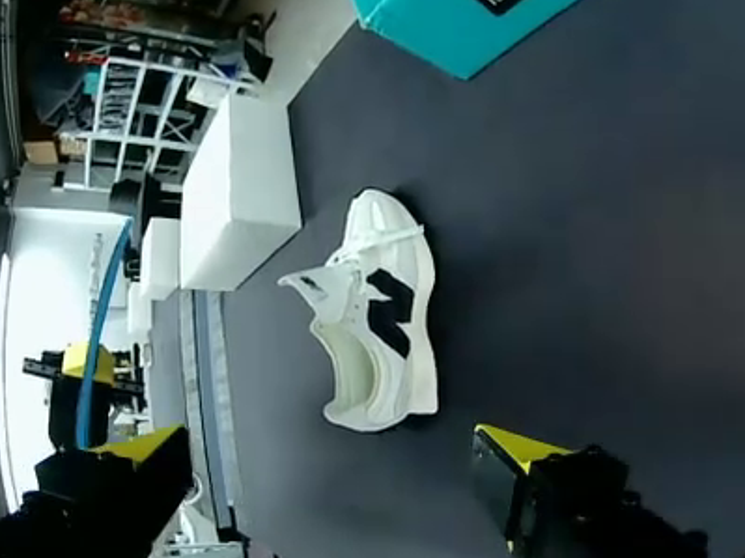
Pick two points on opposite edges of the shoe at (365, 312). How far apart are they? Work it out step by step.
Actual size ≈ 14.3 cm
Edges: (311, 331), (429, 291)
Size in the image = √((429 - 311)² + (331 - 291)²) = 125 px
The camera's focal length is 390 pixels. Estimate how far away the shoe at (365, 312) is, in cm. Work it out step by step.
Depth = focal length × actual size / size in the image = 390 × 14.3 / 125 = 44.6 cm
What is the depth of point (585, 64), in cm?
27.4
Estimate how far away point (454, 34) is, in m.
0.327
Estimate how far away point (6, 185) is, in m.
3.641
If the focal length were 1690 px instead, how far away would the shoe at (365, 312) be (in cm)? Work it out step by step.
Depth = focal length × actual size / size in the image = 1690 × 14.3 / 125 = 193.3 cm
